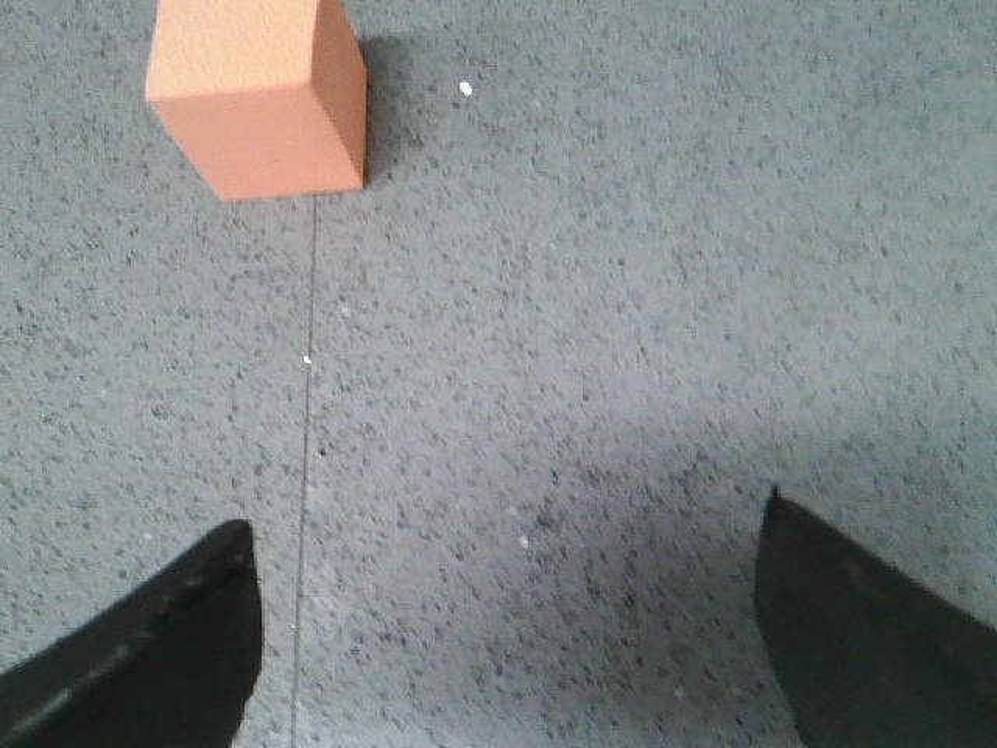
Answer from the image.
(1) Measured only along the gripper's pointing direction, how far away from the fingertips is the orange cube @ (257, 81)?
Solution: The orange cube @ (257, 81): 0.179 meters.
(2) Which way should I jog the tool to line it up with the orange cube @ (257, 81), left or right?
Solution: It's left for the orange cube @ (257, 81).
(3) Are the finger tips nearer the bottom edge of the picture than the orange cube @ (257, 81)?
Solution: Yes.
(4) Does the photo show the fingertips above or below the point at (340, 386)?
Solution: In the photo, the fingertips are below the point at (340, 386).
